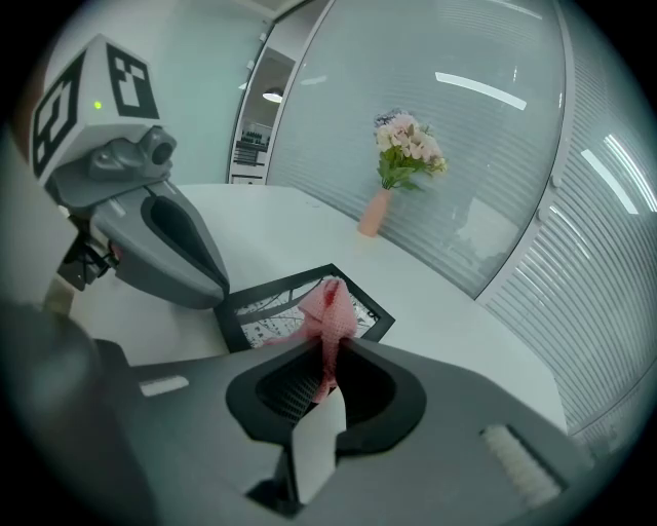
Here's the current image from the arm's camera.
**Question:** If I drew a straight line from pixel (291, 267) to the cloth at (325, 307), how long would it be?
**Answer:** About 11.1 centimeters

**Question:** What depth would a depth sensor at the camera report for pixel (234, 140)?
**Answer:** About 113.2 centimeters

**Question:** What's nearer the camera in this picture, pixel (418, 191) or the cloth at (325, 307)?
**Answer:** The cloth at (325, 307)

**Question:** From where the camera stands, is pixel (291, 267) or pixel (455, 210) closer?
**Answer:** Pixel (291, 267)

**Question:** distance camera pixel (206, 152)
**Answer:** About 102.0 centimeters

